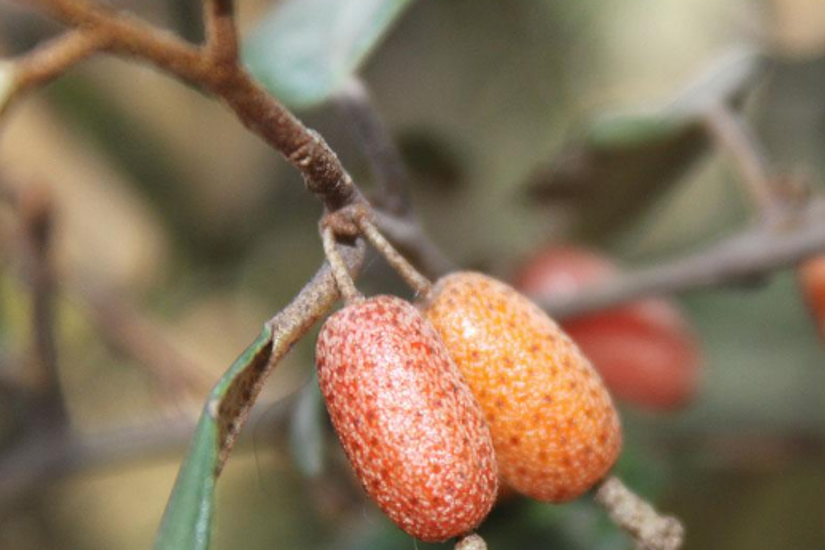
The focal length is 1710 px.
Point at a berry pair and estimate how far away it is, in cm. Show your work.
Pixel: (464, 404)
Edge pixels: (317, 365), (620, 445)
Size in pixels = sqrt((620 - 317)^2 + (445 - 365)^2) = 313 px
Physical size ≈ 1.7 cm
Depth = focal length * physical size / size in pixels = 1710 * 1.7 / 313 = 9.3 cm
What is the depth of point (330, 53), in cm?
12.4
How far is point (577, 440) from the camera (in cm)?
9.8
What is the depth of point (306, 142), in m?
0.092
